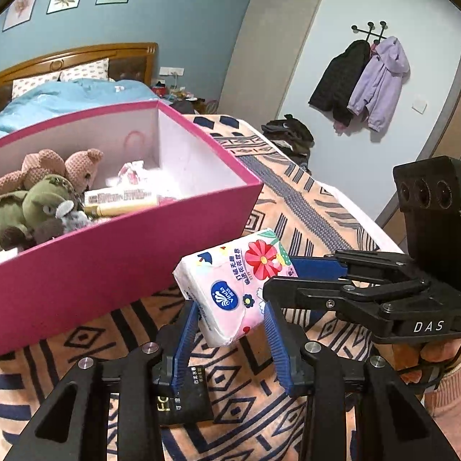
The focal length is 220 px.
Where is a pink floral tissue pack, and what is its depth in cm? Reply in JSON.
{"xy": [225, 278], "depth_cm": 11.8}
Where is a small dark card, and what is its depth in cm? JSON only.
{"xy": [191, 404], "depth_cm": 13.0}
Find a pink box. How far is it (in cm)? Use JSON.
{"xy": [71, 279], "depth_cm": 11.4}
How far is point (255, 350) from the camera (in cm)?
18.9
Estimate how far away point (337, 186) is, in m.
1.429
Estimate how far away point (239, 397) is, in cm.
15.6
